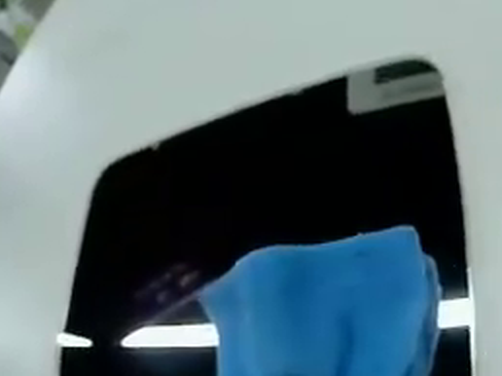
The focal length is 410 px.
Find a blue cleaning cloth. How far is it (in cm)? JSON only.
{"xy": [325, 328], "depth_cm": 11.2}
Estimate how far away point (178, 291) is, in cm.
19.0
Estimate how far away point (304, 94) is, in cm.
19.4
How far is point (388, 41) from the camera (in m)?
0.185
